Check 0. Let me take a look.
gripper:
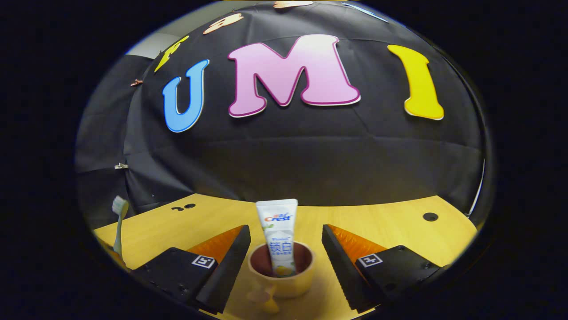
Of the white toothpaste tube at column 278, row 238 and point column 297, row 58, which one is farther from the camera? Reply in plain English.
Between point column 297, row 58 and the white toothpaste tube at column 278, row 238, the object deeper in the scene is point column 297, row 58.
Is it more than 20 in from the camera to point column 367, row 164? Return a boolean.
false
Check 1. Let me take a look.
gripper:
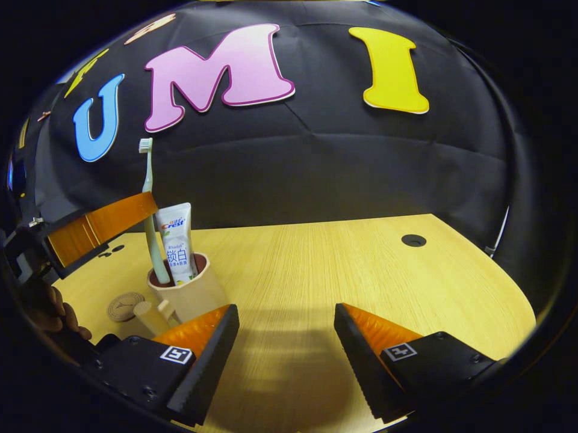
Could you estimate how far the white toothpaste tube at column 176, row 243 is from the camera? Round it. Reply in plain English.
The camera is separated from the white toothpaste tube at column 176, row 243 by 7 in.
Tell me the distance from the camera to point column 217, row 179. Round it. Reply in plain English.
As far as I can tell, point column 217, row 179 is 17 in from the camera.
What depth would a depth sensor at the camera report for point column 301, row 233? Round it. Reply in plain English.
The camera's distance to point column 301, row 233 comes out to 16 in.
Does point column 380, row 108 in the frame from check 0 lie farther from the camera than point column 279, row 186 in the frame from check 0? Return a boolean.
false
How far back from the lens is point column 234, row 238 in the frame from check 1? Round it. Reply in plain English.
Point column 234, row 238 in the frame from check 1 is at a depth of 17 in.
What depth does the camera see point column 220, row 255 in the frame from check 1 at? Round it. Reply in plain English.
The distance from the camera to point column 220, row 255 in the frame from check 1 is 14 in.
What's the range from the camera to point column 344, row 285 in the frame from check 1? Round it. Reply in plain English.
Point column 344, row 285 in the frame from check 1 sits 9 in from the camera.
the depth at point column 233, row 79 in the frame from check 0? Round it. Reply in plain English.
Seen from the camera, point column 233, row 79 in the frame from check 0 lies at a depth of 13 in.
